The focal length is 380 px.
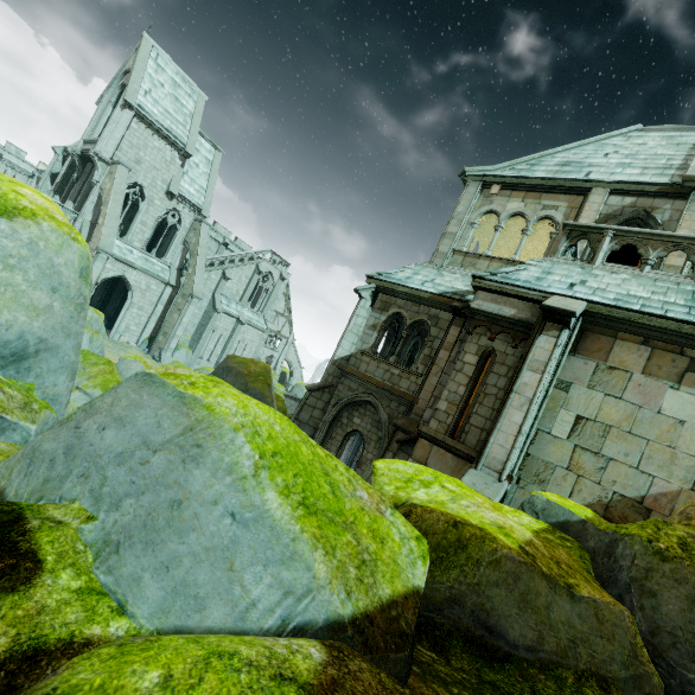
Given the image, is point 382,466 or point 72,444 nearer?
point 72,444

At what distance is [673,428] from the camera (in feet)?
24.5

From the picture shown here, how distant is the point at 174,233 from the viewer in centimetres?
3150

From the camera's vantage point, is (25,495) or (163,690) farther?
(25,495)

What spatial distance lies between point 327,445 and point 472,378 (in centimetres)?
654

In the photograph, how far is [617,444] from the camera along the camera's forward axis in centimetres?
783

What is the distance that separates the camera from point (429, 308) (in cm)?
1336

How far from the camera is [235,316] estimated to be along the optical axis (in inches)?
1486

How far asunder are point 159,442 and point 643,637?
4762 mm

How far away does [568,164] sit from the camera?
48.7 feet

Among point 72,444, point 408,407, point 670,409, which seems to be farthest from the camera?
point 408,407

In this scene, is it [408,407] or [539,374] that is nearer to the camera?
[539,374]

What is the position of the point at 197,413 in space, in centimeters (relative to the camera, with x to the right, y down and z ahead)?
(-81, 36, 203)

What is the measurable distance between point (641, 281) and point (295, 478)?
10235mm

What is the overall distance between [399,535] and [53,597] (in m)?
1.65

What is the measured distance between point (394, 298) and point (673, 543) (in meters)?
11.0

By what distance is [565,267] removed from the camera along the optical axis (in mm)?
9995

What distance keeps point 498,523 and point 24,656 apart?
10.6ft

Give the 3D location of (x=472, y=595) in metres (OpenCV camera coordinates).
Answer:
(0.87, 1.73, 2.63)

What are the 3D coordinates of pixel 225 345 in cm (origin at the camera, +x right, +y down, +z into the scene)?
(-1214, -12, 3787)

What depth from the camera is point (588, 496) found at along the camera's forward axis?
25.6 ft

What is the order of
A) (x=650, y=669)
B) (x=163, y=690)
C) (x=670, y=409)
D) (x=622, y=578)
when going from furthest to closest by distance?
(x=670, y=409) > (x=622, y=578) > (x=650, y=669) > (x=163, y=690)

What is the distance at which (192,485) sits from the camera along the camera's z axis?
5.93ft
